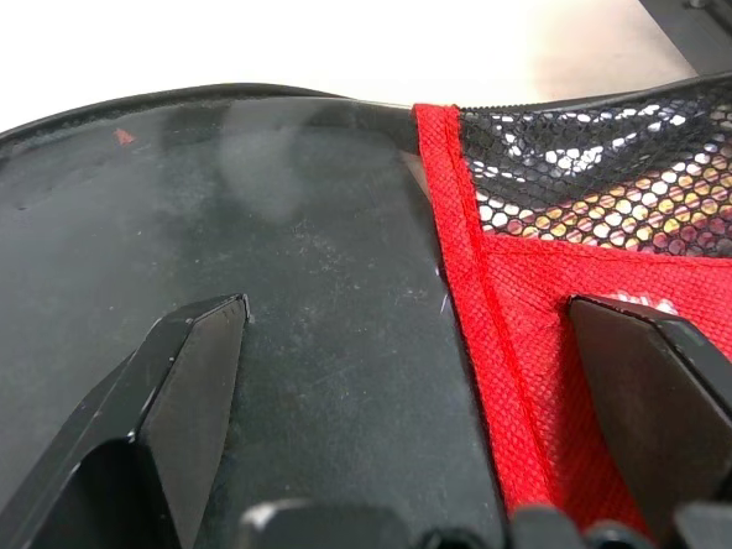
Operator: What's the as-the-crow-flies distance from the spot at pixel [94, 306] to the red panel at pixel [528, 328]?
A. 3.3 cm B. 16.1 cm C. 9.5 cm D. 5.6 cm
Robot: C
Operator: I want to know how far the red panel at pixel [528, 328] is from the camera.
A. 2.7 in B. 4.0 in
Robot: B
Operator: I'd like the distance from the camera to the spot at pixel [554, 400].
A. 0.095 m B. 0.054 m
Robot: A
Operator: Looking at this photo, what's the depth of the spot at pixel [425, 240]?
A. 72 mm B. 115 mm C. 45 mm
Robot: B
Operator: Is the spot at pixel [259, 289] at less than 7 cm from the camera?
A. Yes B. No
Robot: B
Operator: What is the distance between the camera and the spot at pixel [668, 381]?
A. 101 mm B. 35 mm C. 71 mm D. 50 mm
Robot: C
